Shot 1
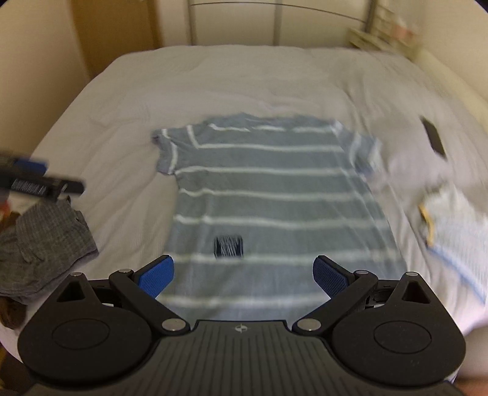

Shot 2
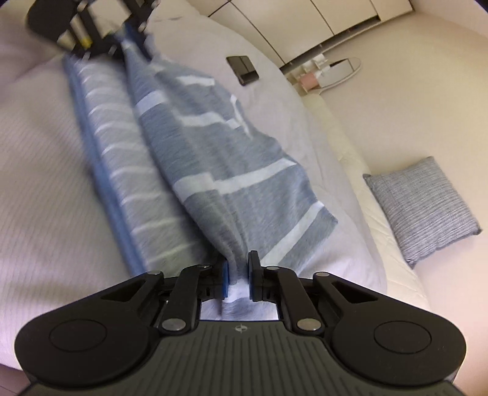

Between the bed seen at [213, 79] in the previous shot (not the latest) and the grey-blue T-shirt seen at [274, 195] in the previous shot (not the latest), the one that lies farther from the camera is the bed.
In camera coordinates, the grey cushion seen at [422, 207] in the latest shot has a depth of 60.7 cm.
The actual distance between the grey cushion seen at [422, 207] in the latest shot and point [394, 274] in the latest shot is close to 26.4 cm.
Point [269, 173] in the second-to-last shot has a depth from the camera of 51.2 cm.
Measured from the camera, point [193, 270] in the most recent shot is 9.5 cm away.
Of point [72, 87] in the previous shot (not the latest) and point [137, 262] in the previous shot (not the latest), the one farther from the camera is point [72, 87] in the previous shot (not the latest).
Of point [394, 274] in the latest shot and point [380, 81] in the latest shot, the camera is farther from point [380, 81] in the latest shot.
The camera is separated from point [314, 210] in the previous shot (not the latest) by 44.8 cm.
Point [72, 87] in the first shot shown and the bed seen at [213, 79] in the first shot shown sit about 169.6 cm from each other.
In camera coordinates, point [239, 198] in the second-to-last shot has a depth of 45.7 cm.
